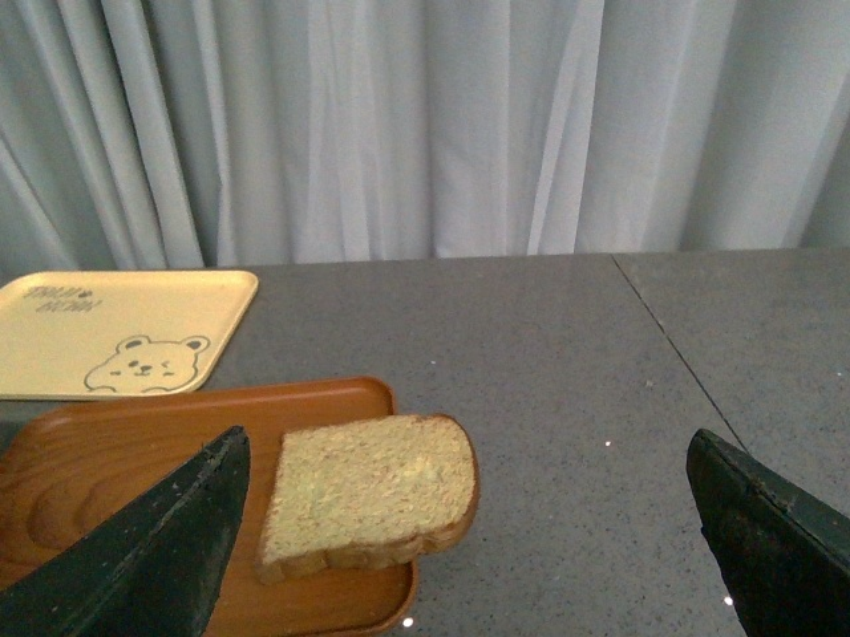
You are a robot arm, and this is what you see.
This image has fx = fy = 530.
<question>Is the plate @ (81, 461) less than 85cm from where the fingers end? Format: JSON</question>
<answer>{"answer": true}</answer>
